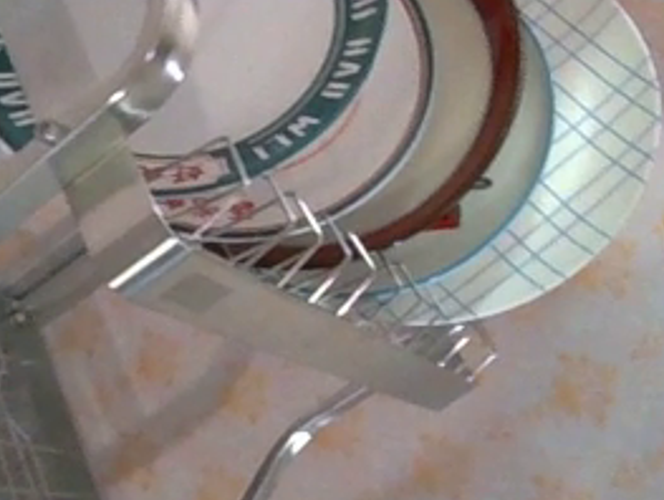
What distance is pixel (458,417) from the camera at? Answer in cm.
Maybe 77.9 centimetres.
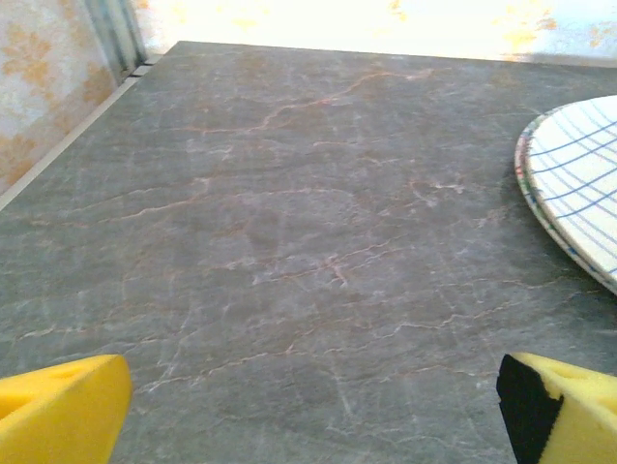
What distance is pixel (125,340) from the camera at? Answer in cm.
Maybe 18.3 centimetres.
